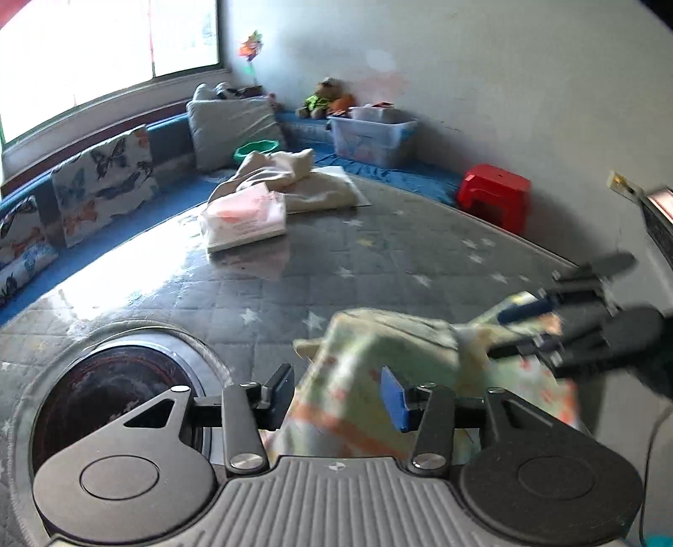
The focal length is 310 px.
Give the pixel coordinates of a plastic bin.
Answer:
[370, 134]

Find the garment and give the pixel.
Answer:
(378, 349)

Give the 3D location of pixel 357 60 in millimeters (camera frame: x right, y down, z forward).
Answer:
(113, -1415, 1501)

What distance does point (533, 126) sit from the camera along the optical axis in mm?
1113

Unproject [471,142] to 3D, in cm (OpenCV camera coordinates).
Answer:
(68.9, -79.4, 137.9)

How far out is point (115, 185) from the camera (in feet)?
4.17

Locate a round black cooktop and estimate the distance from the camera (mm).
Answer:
(113, 399), 243 mm

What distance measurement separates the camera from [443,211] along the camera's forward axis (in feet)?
1.71

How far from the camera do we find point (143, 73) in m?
1.69

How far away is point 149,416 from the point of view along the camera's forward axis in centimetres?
7.2

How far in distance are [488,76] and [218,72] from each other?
7.396 ft

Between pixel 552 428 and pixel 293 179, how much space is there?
0.55 m

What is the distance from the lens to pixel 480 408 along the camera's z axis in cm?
8.6

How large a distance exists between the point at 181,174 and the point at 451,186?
1.53m

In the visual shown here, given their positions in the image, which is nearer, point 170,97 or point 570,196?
point 570,196

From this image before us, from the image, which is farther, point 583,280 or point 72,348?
point 72,348

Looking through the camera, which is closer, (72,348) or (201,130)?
(72,348)

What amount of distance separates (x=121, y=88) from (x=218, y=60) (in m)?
0.95

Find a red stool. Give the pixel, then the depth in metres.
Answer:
(494, 194), 1.169 metres

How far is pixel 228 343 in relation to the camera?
30.4cm

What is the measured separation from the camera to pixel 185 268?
0.40m
